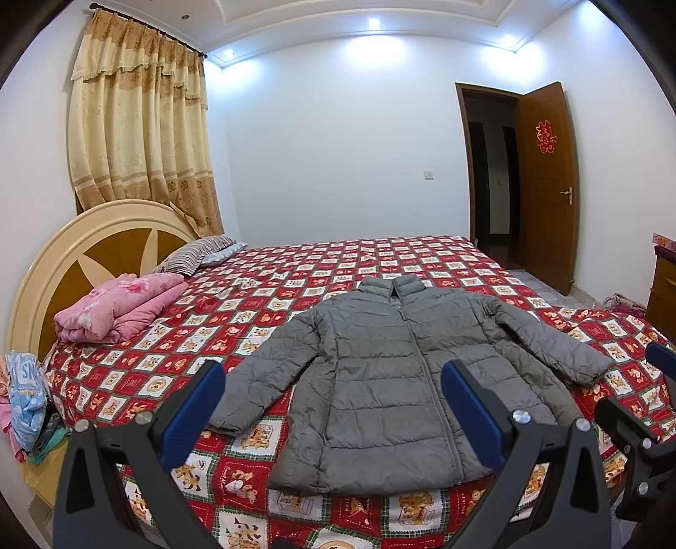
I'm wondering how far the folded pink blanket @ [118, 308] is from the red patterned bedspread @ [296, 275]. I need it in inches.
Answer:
29.2 in
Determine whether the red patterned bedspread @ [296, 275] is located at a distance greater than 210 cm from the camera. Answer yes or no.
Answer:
no
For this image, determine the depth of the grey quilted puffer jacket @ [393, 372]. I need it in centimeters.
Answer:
44.9 cm
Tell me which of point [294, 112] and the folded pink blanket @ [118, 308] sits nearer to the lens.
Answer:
the folded pink blanket @ [118, 308]
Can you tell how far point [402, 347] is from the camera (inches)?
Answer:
20.1 in
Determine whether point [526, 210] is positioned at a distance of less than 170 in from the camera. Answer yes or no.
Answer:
yes
